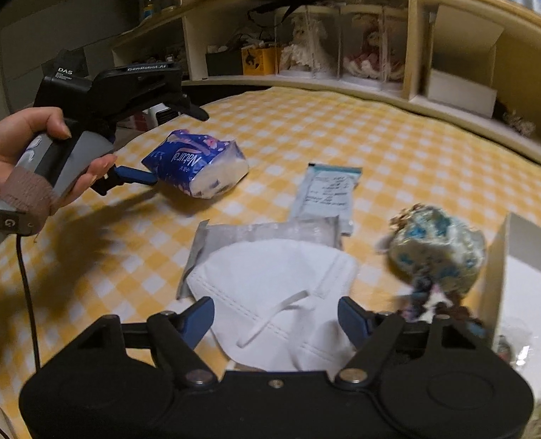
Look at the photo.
Tell me how far into the scene the surface at 113,287 sits, measured from the camera. -> Estimated at 21.8 cm.
Tell me how far into the scene the surface at 460,121 sits, measured from the camera. -> Estimated at 40.8 cm.
Tell me how far into the scene the surface at 419,419 sits, measured from the camera. -> Estimated at 3.4 cm.
Tell me how far into the scene the surface at 165,321 sits, measured from the camera. -> Estimated at 8.2 cm.
Tell me how far into the scene the surface at 122,129 sits, measured from the camera. -> Estimated at 136.2 cm.
Tell me how far into the scene the surface at 130,154 sits, measured from the camera. -> Estimated at 39.9 cm.
How far is the surface at 460,121 to the surface at 373,65? -> I get 24.4 cm.
